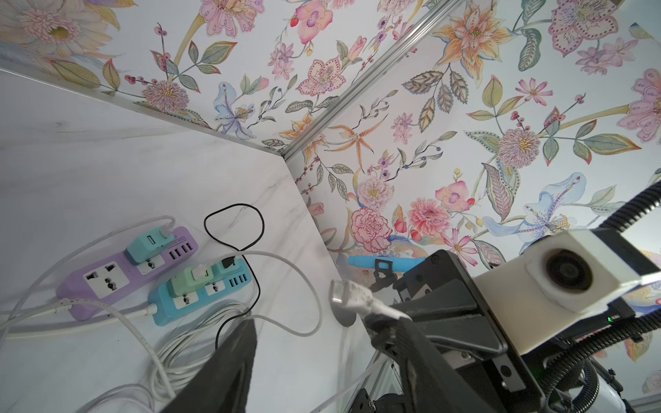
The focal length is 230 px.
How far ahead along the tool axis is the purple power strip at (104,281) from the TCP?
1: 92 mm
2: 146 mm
2
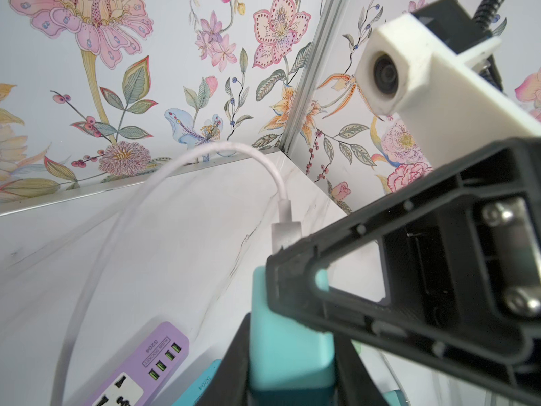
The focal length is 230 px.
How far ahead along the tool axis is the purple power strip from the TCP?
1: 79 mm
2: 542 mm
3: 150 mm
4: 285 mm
1
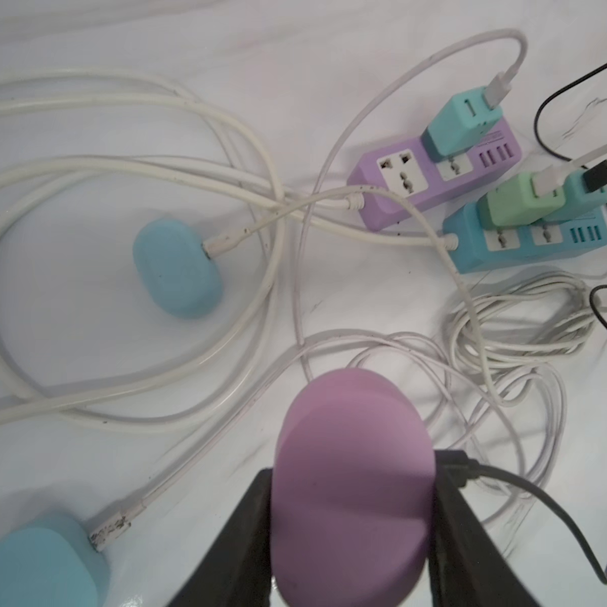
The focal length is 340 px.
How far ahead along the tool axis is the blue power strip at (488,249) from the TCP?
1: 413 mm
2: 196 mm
2
